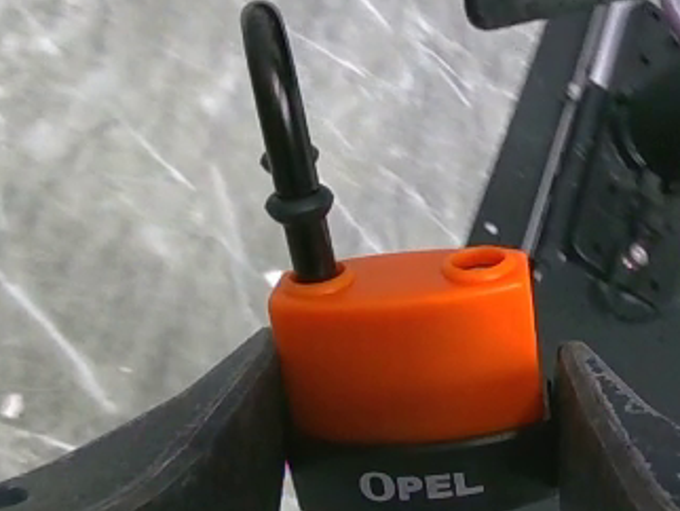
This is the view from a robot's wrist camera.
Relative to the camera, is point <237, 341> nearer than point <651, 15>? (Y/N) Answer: Y
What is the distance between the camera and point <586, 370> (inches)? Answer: About 4.7 inches
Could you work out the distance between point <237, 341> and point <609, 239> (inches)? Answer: About 8.0 inches
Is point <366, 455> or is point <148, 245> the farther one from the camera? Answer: Point <148, 245>
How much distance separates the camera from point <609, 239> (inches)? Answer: About 16.4 inches
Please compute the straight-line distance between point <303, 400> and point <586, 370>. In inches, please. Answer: About 1.7 inches
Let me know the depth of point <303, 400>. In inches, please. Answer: About 5.2 inches
